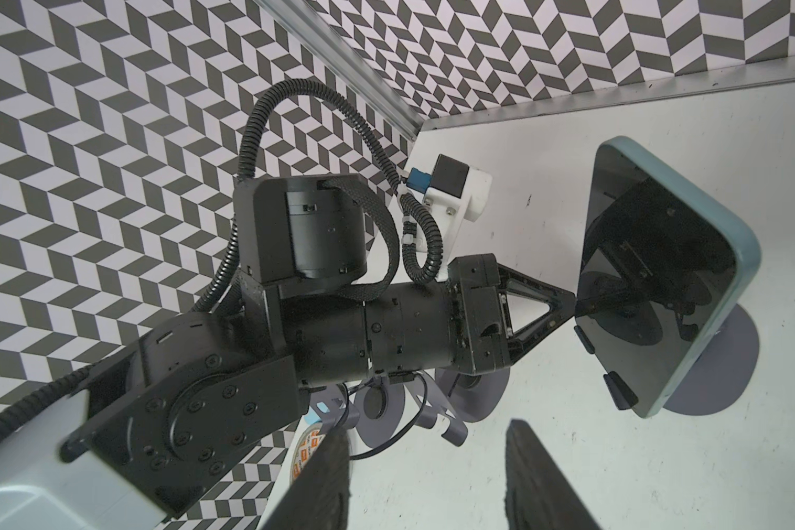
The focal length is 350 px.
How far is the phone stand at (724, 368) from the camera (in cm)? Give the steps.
Actual size: about 6.7 cm
Edge pixels: (691, 415), (755, 326)
Size in pixels = sqrt((755 - 691)^2 + (415 - 326)^2) = 110 px
Distance = focal length * actual size / size in pixels = 350 * 6.7 / 110 = 21.3 cm
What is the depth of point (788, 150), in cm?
24.1
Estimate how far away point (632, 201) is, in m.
0.143
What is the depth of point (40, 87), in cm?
34.2
